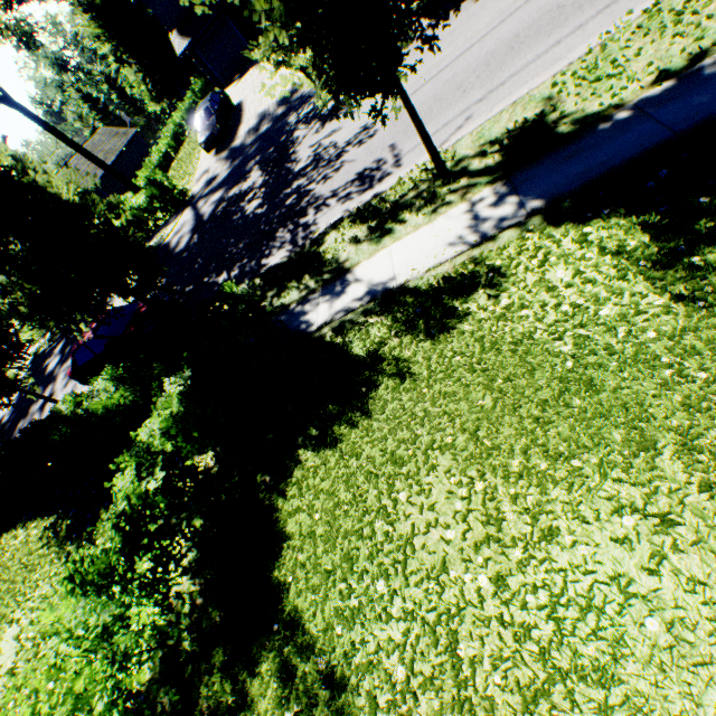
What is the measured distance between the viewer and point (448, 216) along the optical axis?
6262 mm

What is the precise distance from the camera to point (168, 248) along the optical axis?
59.7 feet

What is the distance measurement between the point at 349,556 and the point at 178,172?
31.0m

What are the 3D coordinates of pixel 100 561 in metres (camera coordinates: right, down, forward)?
(-2.81, 2.21, 3.90)

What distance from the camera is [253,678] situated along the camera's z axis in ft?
12.1

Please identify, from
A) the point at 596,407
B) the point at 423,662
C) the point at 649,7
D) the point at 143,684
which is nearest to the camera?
the point at 423,662

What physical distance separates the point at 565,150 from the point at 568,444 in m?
4.60

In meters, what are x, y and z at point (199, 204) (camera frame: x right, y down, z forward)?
(-8.28, -8.04, 18.72)

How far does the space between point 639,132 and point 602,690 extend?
240 inches

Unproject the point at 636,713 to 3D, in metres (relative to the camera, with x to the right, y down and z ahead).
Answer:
(1.69, 2.16, 2.17)

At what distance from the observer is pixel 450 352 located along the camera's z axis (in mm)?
4758

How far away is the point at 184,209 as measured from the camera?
2020 centimetres

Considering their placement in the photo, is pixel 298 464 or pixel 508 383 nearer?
pixel 508 383

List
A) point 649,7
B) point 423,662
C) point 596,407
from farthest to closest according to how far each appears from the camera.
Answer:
point 649,7 > point 596,407 > point 423,662

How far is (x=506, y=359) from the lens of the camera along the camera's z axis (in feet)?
13.6

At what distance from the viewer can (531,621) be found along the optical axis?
2701 mm

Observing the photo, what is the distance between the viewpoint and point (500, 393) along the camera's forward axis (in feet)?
13.1

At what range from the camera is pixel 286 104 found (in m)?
17.8

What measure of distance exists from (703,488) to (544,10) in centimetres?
1016

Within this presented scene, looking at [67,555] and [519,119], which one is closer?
[519,119]

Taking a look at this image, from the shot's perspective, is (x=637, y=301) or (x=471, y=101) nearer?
(x=637, y=301)

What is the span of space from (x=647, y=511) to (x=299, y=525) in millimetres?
3525

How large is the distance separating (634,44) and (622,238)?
13.2 feet
